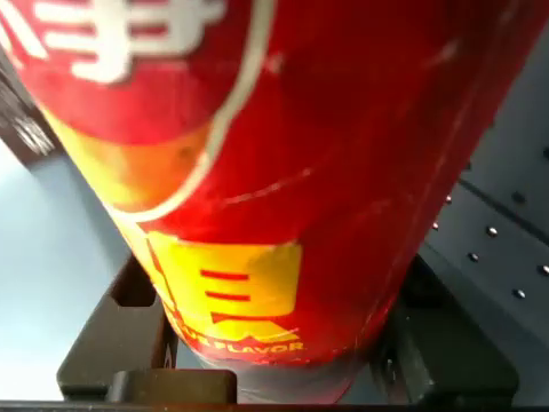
Question: Checking: how far is point (542, 57) from point (47, 275) (cm)? Tell me briefly.
Answer: It's about 30.4 centimetres.

Question: Would point (518, 351) be more than 12 centimetres from the camera in this shot? Write 1 for yes and 0 for no.
Answer: 1

Question: What's nearer the camera in this picture, point (515, 199) or point (25, 388)? Tell me briefly.
Answer: Pretty sure it's point (515, 199).

